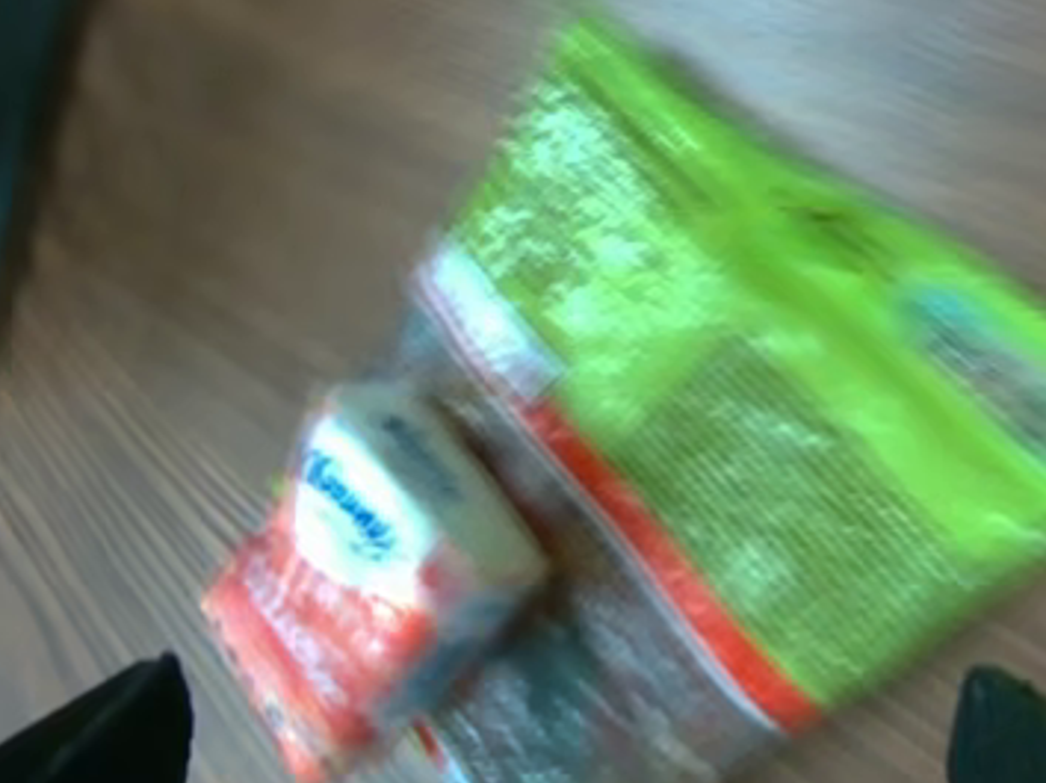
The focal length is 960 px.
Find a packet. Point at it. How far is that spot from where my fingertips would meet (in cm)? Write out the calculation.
Where the fingertips would meet: pixel (568, 710), depth ≈ 9.5 cm
Packet: pixel (364, 598), depth ≈ 18.6 cm
Ahead = object depth - fingertip depth = 18.6 - 9.5 = 9.1 cm
Right of the fingertips ≈ -4.0 cm
Down from the fingertips ≈ 1.2 cm
Straight-line distance = sqrt(ahead^2 + right^2 + down^2) = sqrt(9.1^2 + (-4.0)^2 + 1.2^2) = 10.0 cm
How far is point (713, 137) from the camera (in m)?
0.197
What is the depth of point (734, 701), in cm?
17.8
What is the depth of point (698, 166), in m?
0.194
